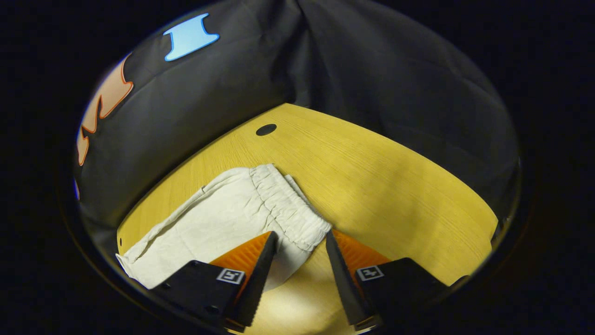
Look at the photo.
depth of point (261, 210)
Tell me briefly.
16.8 cm, roughly.
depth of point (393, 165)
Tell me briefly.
19.7 cm, roughly.
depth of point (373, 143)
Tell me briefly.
24.4 cm, roughly.
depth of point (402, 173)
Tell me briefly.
18.1 cm, roughly.
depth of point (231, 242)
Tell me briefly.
14.5 cm, roughly.
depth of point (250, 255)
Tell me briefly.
9.3 cm, roughly.
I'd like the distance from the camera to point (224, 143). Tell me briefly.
Roughly 36.4 cm from the viewpoint.
